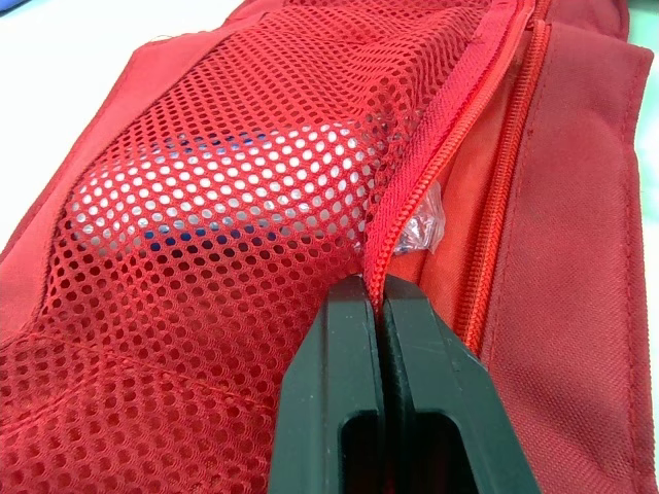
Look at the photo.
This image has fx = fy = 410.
Is distance camera to pixel [381, 19] smaller than 0.1 meters? -> No
Who's closer to the camera, pixel [358, 46] or pixel [233, 228]? -> pixel [233, 228]
Depth of pixel [77, 377] from the viewer? In metres, please. Leave out the unit. -> 0.103
How far does the camera sit from pixel [124, 125]? In metres, please. Leave out the unit. -> 0.143
Straight-line distance, pixel [42, 234] to pixel [124, 125]? In metres, please. Leave out the unit. -> 0.047
I'm wondering how far pixel [381, 19] is from pixel [233, 228]. In metres, please. Leave out the unit. -> 0.107
What's the depth of pixel [42, 234] in this frame? In metres, please. Leave out the unit. -> 0.122
